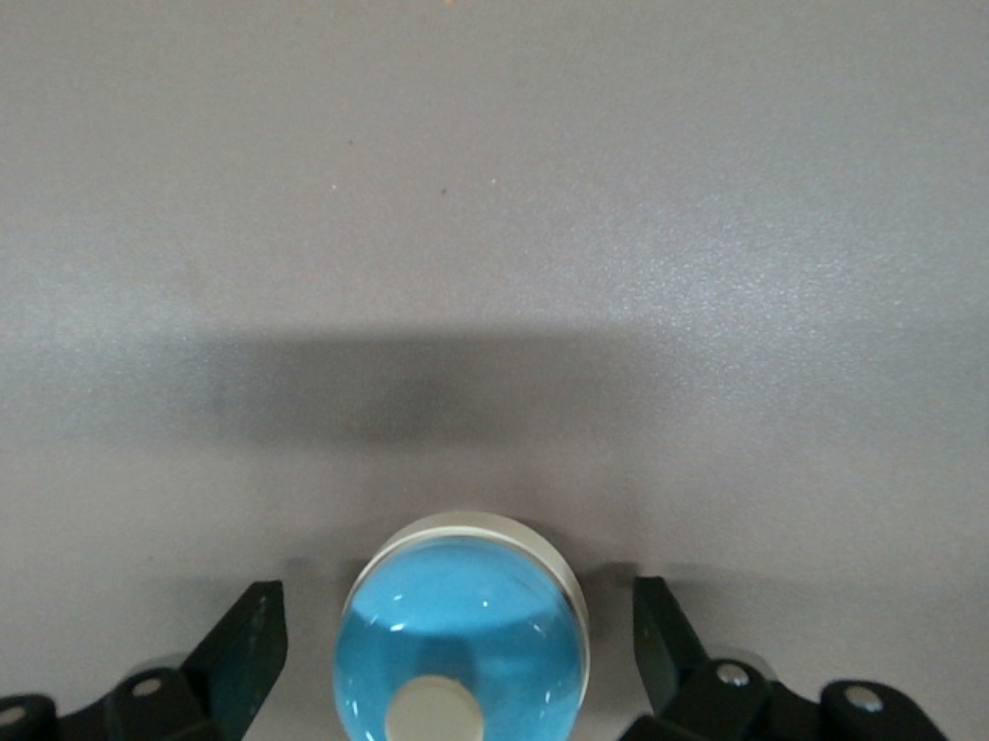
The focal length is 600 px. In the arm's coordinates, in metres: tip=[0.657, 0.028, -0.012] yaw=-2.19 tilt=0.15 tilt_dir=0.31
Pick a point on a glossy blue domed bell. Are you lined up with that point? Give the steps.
Glossy blue domed bell: at (462, 636)
Spot straight below the gripper: (458, 590)
Offset right in the picture ≈ 0.008 m
Offset up in the picture ≈ 0.007 m, after correcting for the viewing angle (in raw pixels, the point is below the landing spot)
Picture right, in the arm's axes = (cos(yaw), sin(yaw)) = (cos(-2.19), sin(-2.19)) = (-0.580, -0.814)
Picture up, in the arm's axes = (-sin(yaw), cos(yaw)) = (0.814, -0.580)
Move = offset right × picture right + offset up × picture up = 0.008 × (-0.580, -0.814) + 0.007 × (0.814, -0.580) = (0.001, -0.011) m
Goal = tip + move = (0.657, 0.028) + (0.001, -0.011) = (0.658, 0.017) m
Length of the move = √(0.001² + (-0.011)²) = 0.011 m
Lined up (within 0.02 m)? 0.011 < 0.02, so yes
